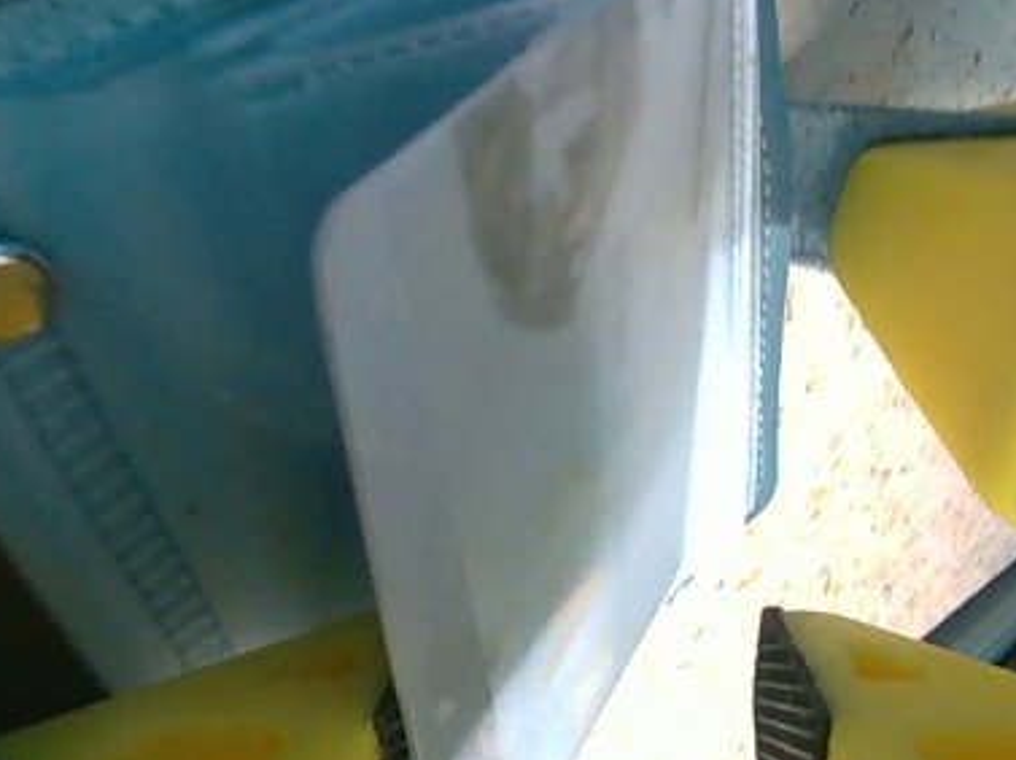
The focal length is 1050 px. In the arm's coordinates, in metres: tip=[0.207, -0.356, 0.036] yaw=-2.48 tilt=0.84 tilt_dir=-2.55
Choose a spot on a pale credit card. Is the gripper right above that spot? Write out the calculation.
Pale credit card: at (537, 413)
Where the gripper would land: (552, 623)
Gap right in the image ≈ 0.001 m
Gap up in the image ≈ 0.022 m
Image right, in the arm's axes = (cos(yaw), sin(yaw)) = (cos(-2.48), sin(-2.48)) = (-0.789, -0.614)
Image up, in the arm's axes = (-sin(yaw), cos(yaw)) = (0.614, -0.789)
Move = gap right × image right + gap up × image up = 0.001 × (-0.789, -0.614) + 0.022 × (0.614, -0.789) = (0.013, -0.018) m
Goal = tip + move = (0.207, -0.356) + (0.013, -0.018) = (0.220, -0.374) m
Length of the move = √(0.013² + (-0.018)²) = 0.022 m
Lined up (within 0.02 m)? 0.022 ≥ 0.02, so no
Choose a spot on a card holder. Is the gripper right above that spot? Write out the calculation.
Card holder: at (106, 90)
Where the gripper would land: (552, 623)
Gap right in the image ≈ -0.022 m
Gap up in the image ≈ 0.054 m
Image right, in the arm's axes = (cos(yaw), sin(yaw)) = (cos(-2.48), sin(-2.48)) = (-0.789, -0.614)
Image up, in the arm's axes = (-sin(yaw), cos(yaw)) = (0.614, -0.789)
Move = gap right × image right + gap up × image up = -0.022 × (-0.789, -0.614) + 0.054 × (0.614, -0.789) = (0.051, -0.029) m
Goal = tip + move = (0.207, -0.356) + (0.051, -0.029) = (0.258, -0.385) m
Length of the move = √(0.051² + (-0.029)²) = 0.059 m
Lined up (within 0.02 m)? 0.059 ≥ 0.02, so no
